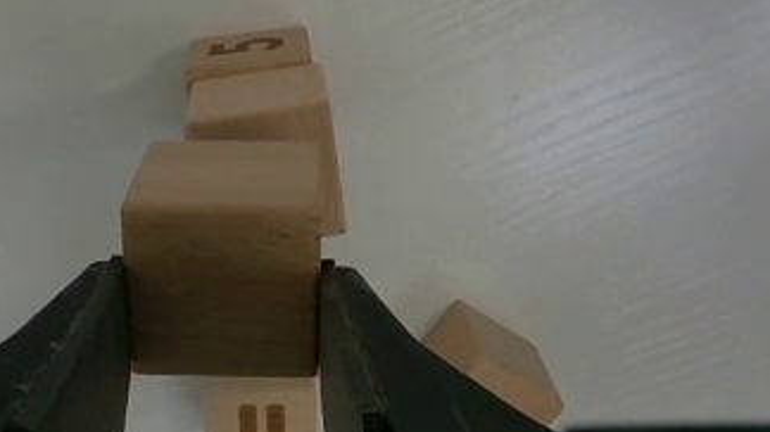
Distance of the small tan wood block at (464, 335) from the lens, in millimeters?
It's about 254 millimeters away.

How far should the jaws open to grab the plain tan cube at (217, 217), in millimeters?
The plain tan cube at (217, 217): about 29 millimeters.

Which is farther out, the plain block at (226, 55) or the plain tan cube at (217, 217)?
Looks like the plain block.

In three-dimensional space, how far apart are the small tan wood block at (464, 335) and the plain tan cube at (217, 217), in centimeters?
Looks like 14.0 centimeters.

